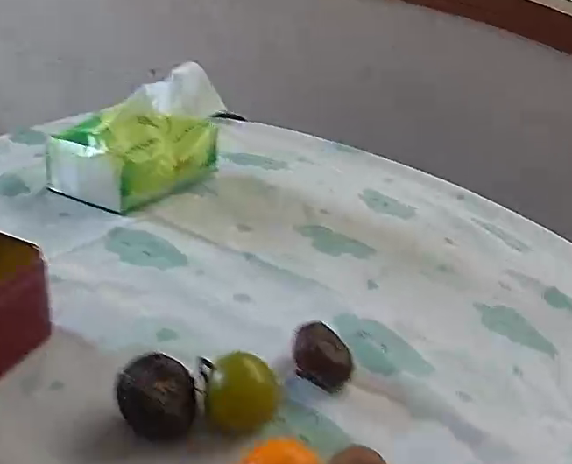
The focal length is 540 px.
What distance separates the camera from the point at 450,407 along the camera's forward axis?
0.282m

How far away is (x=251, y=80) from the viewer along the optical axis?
3.677ft

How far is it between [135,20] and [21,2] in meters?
0.462

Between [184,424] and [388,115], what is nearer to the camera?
[184,424]

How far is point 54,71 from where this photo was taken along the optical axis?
4.579 ft

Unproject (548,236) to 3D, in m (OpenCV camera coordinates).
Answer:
(0.304, -0.013, 0.570)

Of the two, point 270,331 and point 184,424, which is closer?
point 184,424

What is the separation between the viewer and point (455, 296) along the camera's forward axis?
399mm

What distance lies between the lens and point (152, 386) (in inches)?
8.66

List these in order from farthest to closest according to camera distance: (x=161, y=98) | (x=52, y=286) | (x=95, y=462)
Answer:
(x=161, y=98) > (x=52, y=286) > (x=95, y=462)

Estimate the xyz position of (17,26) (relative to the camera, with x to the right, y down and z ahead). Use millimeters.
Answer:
(-741, -668, 1413)

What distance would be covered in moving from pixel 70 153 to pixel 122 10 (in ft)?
3.123

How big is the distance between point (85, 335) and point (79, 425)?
0.068 metres

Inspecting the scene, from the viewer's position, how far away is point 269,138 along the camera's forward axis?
67.5 cm

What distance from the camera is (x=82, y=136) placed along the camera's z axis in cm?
42.8

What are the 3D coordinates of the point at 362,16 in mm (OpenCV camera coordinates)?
(165, -410, 966)

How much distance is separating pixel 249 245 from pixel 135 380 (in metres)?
0.196

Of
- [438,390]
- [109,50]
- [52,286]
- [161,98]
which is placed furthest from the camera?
[109,50]

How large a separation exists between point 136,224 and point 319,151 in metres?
0.306

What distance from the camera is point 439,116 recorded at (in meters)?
0.951

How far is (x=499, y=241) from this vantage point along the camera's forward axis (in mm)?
518

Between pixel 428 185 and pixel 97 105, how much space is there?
40.37 inches

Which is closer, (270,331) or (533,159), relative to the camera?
(270,331)
